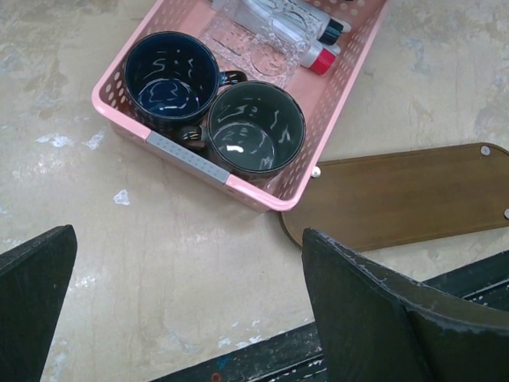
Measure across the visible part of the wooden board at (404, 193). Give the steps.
True span ≈ 9.9 cm
Edges: (399, 152), (410, 242)
Apparent span = √((410 − 399)² + (242 − 152)²) = 91 px
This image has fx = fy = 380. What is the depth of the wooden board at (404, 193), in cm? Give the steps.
Distance from the camera = focal length × true span ÷ apparent span = 380 × 9.9 ÷ 91 = 41.3 cm
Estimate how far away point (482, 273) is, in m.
0.433
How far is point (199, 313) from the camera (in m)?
0.381
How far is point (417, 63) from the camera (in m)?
0.499
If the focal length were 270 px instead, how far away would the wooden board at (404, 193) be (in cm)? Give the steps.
Distance from the camera = focal length × true span ÷ apparent span = 270 × 9.9 ÷ 91 = 29.4 cm
